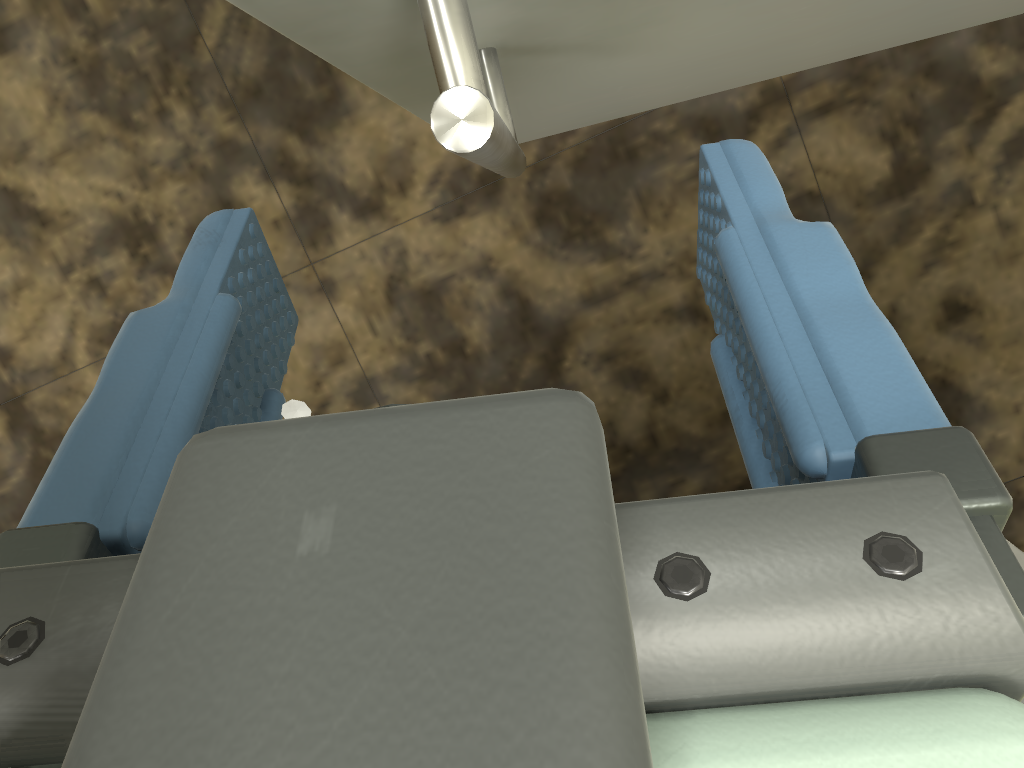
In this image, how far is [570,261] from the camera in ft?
2.664

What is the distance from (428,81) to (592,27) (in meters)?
0.067

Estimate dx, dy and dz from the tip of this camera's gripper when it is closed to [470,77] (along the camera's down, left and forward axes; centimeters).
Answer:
(-3.2, 0.3, 0.0)

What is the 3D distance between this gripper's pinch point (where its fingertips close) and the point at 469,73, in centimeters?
3.2

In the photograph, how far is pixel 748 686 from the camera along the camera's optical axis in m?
0.061

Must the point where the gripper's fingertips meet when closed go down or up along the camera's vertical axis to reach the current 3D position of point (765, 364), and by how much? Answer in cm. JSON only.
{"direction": "down", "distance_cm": 2.6}

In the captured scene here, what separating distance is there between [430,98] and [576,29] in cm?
9.1

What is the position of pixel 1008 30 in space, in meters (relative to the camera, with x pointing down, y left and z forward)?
(-0.331, -0.465, 0.743)

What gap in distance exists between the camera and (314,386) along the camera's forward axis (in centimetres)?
85.6

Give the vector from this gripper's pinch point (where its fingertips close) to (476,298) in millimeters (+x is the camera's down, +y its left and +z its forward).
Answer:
(-60, 31, 670)

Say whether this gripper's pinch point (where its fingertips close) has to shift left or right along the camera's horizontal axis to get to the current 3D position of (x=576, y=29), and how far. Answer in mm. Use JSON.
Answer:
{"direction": "right", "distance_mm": 29}

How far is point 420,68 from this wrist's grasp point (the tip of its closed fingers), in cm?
15.4

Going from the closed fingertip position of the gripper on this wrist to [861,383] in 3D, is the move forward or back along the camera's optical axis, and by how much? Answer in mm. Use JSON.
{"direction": "back", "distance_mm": 61}

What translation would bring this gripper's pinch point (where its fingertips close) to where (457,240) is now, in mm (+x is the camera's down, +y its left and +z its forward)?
(-118, 50, 658)

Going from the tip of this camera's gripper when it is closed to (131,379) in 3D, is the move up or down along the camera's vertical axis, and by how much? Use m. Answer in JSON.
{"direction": "down", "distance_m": 0.028}

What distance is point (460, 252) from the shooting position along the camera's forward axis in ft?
2.677

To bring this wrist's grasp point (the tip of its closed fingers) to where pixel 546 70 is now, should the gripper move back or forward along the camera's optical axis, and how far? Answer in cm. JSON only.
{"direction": "forward", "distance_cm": 19.9}

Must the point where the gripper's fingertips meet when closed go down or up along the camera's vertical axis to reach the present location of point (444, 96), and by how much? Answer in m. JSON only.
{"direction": "up", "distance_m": 0.023}

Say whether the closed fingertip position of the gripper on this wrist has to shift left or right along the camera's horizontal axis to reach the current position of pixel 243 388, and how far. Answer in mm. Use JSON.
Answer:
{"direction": "left", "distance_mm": 40}

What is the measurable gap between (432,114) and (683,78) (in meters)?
0.428
